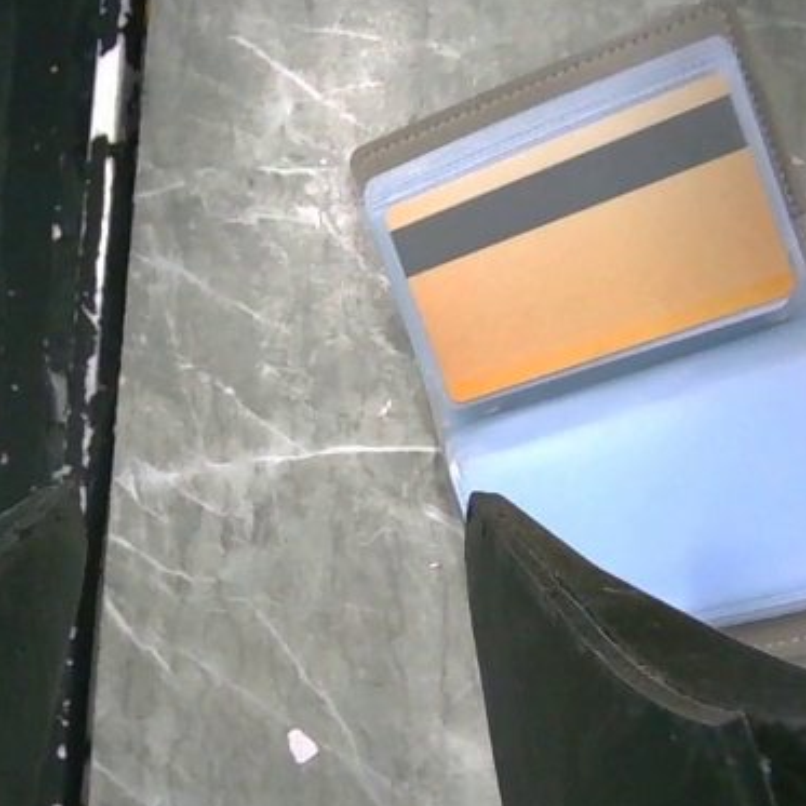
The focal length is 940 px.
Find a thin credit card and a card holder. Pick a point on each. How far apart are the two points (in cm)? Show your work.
Thin credit card: at (595, 249), depth ~ 22.8 cm
Card holder: at (647, 370), depth ~ 22.8 cm
Difference across the image ~ 3.2 cm
Depth difference = 22.8 - 22.8 = 0.0 cm
Distance = sqrt(difference across the image**2 + depth difference**2) = sqrt(3.2**2 + 0.0**2) = 3.2 cm
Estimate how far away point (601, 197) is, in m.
0.226
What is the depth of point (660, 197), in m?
0.222
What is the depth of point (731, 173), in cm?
21.6
